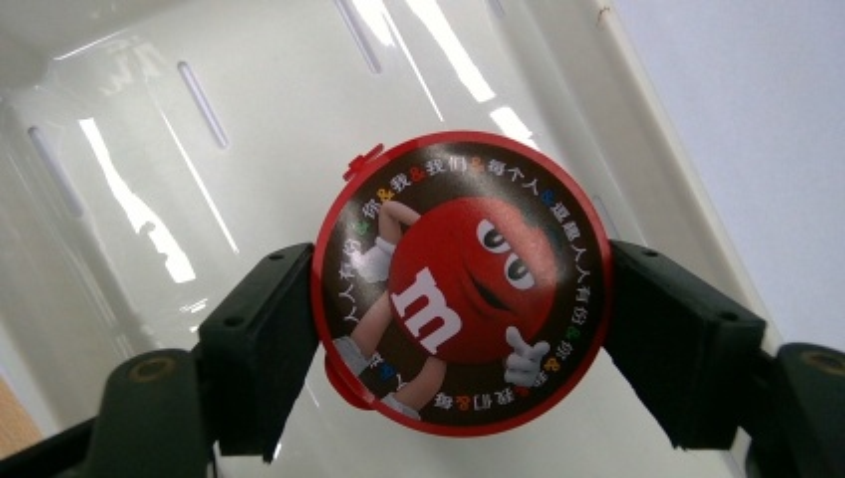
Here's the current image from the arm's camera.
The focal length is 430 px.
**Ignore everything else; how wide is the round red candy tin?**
Around 0.057 m, I'd say.

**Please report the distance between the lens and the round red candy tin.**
I'd estimate 0.082 m.

